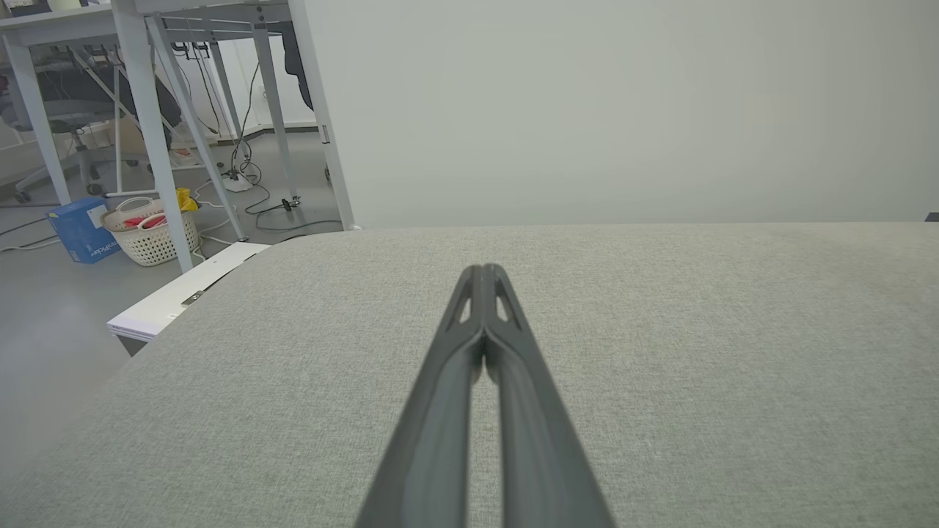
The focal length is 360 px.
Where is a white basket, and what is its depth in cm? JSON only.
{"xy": [148, 248], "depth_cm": 119.7}
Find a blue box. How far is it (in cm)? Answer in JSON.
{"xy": [89, 243], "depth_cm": 127.5}
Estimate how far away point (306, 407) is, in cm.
25.0
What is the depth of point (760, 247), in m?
0.395
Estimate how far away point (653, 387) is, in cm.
24.2
